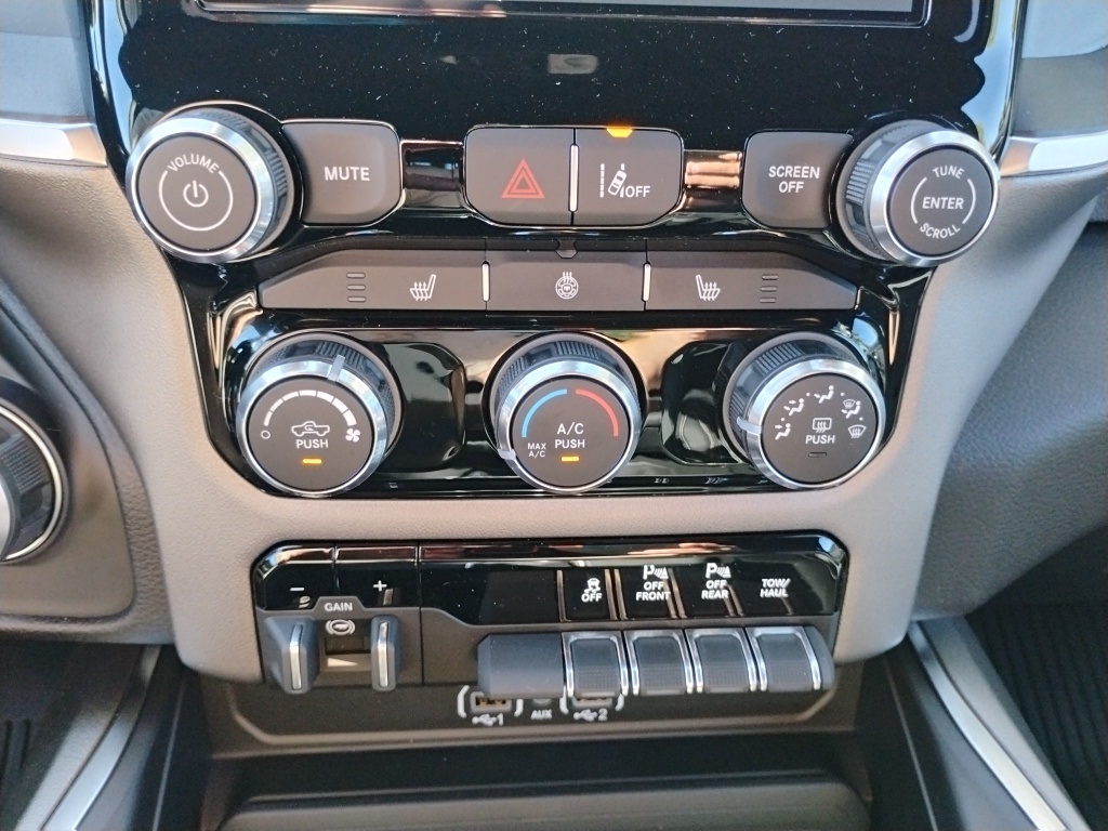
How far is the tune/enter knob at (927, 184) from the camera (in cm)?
24.1
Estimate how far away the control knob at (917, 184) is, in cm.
24.1
